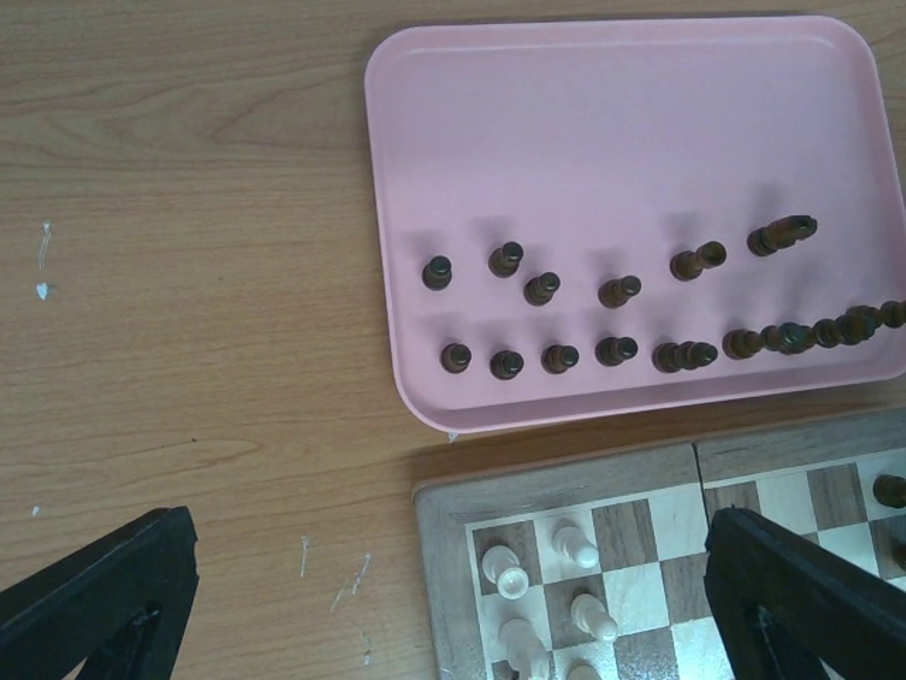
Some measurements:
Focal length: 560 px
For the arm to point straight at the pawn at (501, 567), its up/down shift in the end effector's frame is 12 cm down.
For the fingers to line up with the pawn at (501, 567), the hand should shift 2 cm to the right.
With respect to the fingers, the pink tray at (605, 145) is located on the right.
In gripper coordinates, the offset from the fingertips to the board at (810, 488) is 19 cm to the right, 12 cm down and 15 cm forward.
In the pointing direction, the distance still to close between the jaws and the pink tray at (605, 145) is 26 cm.
